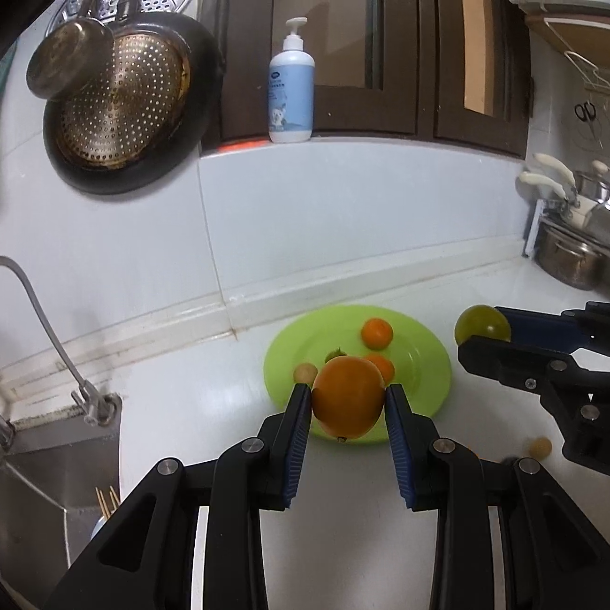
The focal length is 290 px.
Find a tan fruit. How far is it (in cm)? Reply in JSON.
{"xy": [539, 448], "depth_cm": 22.4}
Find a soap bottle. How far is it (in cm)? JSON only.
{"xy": [292, 89], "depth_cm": 26.8}
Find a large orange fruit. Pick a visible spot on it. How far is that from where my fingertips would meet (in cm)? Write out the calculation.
Where the fingertips would meet: pixel (347, 393), depth ≈ 13.1 cm
Large orange fruit: pixel (348, 397), depth ≈ 11.1 cm
Forward = object depth - fingertip depth = 11.1 - 13.1 = -2.0 cm
Right of the fingertips ≈ 0.1 cm
Down from the fingertips ≈ -0.4 cm
Straight-line distance = √(forward² + right² + down²) = √((-2.0)² + 0.1² + (-0.4)²) = 2.0 cm
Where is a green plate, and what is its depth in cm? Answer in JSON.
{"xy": [426, 357], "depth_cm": 34.3}
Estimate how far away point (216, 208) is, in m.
0.311
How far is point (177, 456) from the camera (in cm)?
23.6
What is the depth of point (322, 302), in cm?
44.9
